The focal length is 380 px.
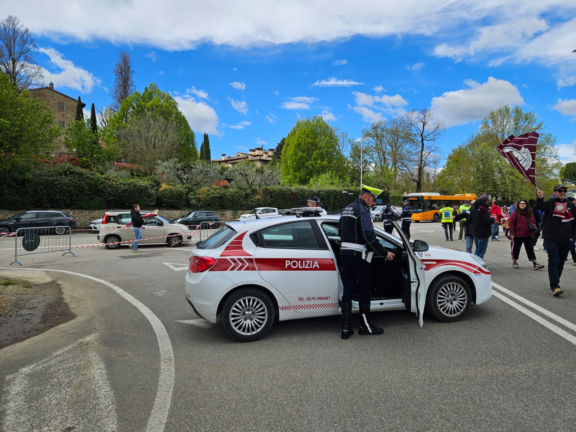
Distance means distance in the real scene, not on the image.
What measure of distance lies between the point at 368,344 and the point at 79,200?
90.3 feet

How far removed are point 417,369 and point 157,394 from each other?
2431 mm

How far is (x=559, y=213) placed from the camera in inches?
253

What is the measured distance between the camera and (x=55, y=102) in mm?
56625

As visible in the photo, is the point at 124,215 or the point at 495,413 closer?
the point at 495,413

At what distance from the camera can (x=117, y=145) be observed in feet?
140

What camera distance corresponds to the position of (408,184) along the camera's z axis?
175 ft

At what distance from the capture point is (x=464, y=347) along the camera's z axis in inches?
168

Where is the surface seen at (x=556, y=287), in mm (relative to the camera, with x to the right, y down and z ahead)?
(4576, 1224, 6527)

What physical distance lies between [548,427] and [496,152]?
49.6 meters

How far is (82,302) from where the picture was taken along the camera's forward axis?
21.7 feet

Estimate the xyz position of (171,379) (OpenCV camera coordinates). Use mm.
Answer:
(-1096, 1544, 3613)

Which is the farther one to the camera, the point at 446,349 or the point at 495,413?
the point at 446,349

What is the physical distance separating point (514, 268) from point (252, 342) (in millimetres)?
7795

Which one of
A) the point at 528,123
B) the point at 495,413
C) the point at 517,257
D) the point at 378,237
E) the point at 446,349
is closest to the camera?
the point at 495,413

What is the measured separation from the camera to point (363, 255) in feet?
14.7

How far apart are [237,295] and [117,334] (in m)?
1.76

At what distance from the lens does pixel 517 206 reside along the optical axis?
29.1 ft

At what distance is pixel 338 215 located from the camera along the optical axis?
5.38 meters

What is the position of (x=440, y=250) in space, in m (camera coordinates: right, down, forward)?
(2.10, 0.47, 5.28)

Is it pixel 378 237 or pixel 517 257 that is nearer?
pixel 378 237

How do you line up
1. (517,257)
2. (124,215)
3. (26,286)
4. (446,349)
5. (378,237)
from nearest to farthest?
(446,349), (378,237), (26,286), (517,257), (124,215)

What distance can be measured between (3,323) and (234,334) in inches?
143
